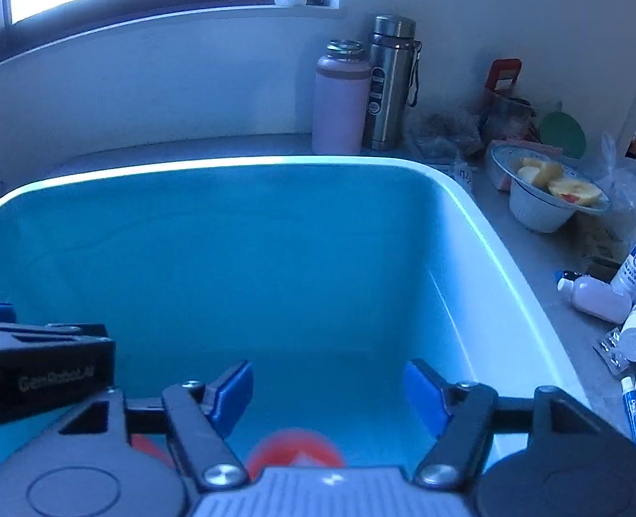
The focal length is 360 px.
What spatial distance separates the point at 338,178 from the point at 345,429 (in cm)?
18.6

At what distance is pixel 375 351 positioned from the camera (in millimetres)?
298

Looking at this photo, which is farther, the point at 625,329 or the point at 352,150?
the point at 352,150

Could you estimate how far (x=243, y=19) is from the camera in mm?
494

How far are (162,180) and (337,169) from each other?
0.345 feet

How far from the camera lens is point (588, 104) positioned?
0.625 metres

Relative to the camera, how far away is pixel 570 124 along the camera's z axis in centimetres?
59.4

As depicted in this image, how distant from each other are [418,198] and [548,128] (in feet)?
1.941

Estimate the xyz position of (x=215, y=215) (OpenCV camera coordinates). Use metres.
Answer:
(-0.064, -0.027, 0.220)

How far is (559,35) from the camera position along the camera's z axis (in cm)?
51.3

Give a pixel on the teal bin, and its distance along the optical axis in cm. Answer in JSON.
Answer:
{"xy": [286, 254], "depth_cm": 24.2}

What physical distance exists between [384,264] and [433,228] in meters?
0.048

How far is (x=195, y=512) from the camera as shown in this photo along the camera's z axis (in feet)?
0.137

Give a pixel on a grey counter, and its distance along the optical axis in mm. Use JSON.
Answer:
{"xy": [188, 148], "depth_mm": 595}

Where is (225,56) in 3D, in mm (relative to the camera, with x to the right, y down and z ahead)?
(-156, -340, 532)

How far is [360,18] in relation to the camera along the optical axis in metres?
0.509

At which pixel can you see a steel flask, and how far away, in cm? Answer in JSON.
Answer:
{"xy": [393, 81], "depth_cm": 53.5}

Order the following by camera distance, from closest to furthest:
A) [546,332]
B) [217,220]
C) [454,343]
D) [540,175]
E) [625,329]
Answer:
[546,332] → [454,343] → [217,220] → [625,329] → [540,175]

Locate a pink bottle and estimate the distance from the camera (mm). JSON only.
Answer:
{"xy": [341, 96], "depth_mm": 499}

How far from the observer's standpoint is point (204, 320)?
269 millimetres

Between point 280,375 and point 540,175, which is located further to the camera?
point 540,175
